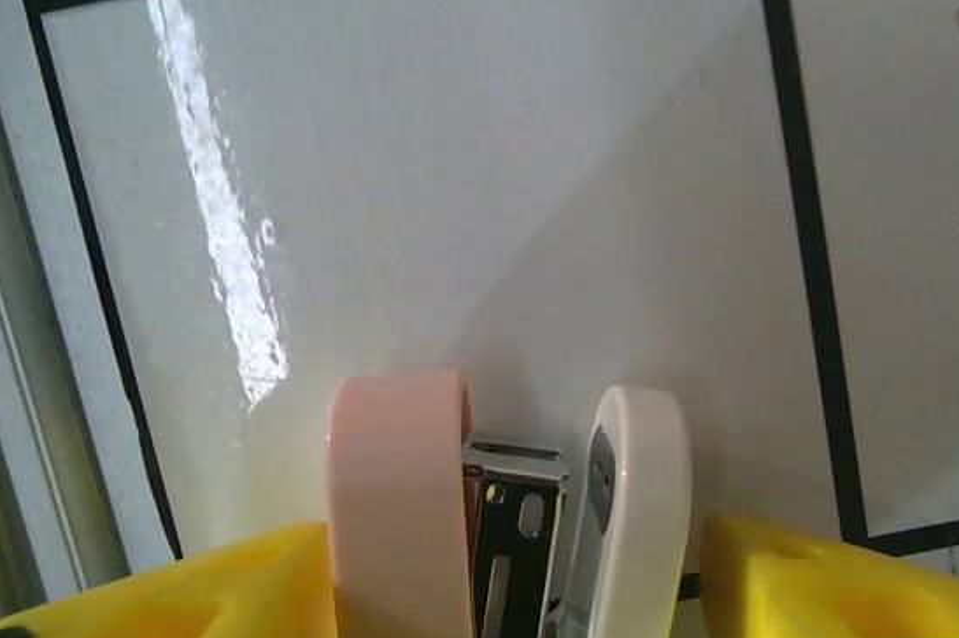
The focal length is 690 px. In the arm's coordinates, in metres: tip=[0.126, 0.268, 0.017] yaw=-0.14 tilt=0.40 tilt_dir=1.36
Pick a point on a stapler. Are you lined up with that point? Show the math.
Stapler: at (402, 538)
Where the gripper would land: (518, 555)
Gap right in the picture ≈ -0.013 m
Gap up in the picture ≈ 0.011 m
Picture right, in the arm's axes = (cos(yaw), sin(yaw)) = (cos(-0.14), sin(-0.14)) = (0.990, -0.140)
Picture up, in the arm's axes = (-sin(yaw), cos(yaw)) = (0.140, 0.990)
Move = gap right × picture right + gap up × picture up = -0.013 × (0.990, -0.140) + 0.011 × (0.140, 0.990) = (-0.011, 0.013) m
Target = tip + move = (0.126, 0.268) + (-0.011, 0.013) = (0.115, 0.281) m
Distance to move = √((-0.011)² + 0.013²) = 0.017 m
Lined up (within 0.02 m)? 0.017 < 0.02, so yes
